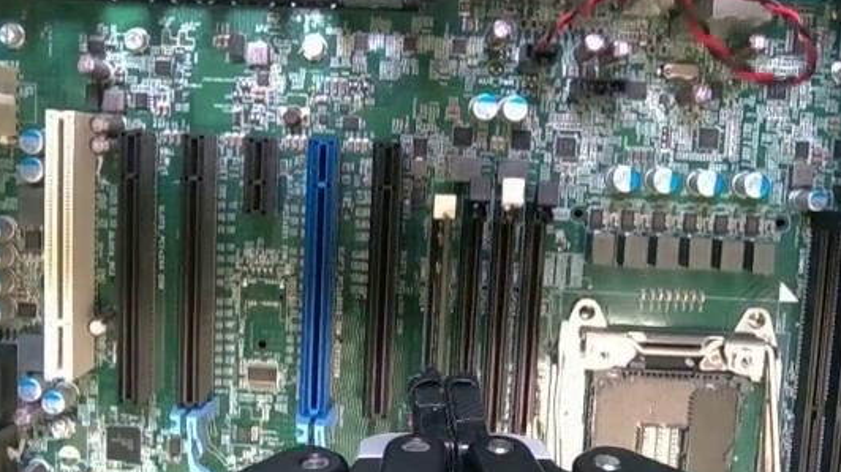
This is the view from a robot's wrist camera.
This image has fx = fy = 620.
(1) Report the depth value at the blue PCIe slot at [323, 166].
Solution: Approximately 19.8cm.
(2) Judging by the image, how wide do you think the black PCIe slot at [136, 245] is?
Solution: 1.2cm wide.
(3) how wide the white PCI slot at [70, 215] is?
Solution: Probably around 1.5cm.
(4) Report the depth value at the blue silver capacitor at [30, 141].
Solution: It's 19.6cm away.
